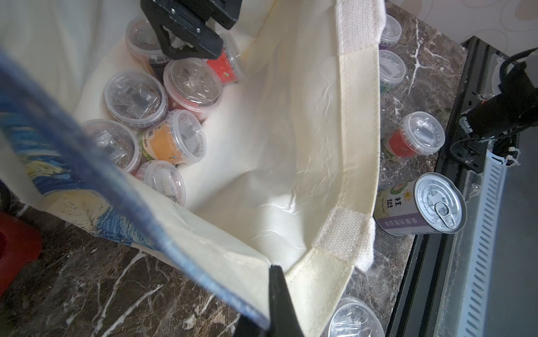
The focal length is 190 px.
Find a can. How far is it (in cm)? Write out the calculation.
Pixel: (423, 206)
Edges: (418, 177), (420, 233)
Span in pixels = √((420 − 418)² + (233 − 177)²) = 56 px
Real span ≈ 7.1 cm
Depth = focal length × real span ÷ span in pixels = 190 × 7.1 ÷ 56 = 24.1 cm
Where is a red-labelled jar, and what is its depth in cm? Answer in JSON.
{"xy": [417, 138], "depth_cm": 30.0}
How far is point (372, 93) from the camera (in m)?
0.138
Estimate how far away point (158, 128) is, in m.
0.231
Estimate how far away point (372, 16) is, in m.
0.128
